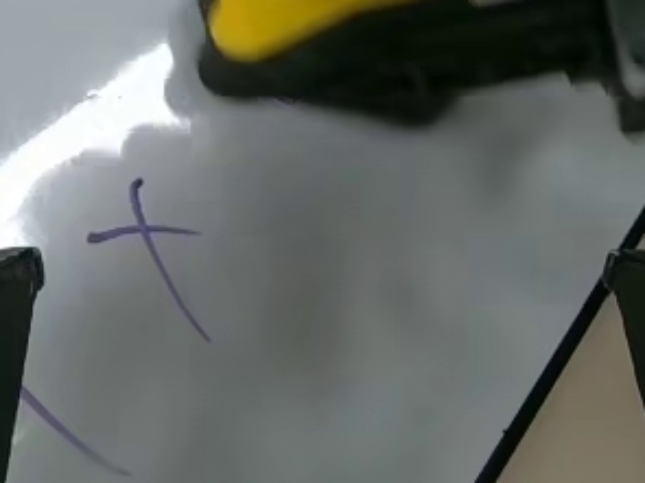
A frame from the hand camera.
far object the spot at (587, 326) vs the spot at (267, 444): the spot at (587, 326)
the spot at (204, 197) depth estimate: 0.20 m
distance to the spot at (549, 457) minus distance to the spot at (641, 283): 0.12 m
sensor-to-spot at (554, 250) distance: 0.25 m
depth at the spot at (103, 468): 0.17 m
straight-line distance the spot at (549, 457) to the spot at (103, 468): 0.11 m
Euclidean distance the spot at (554, 250) to the spot at (204, 197): 0.10 m
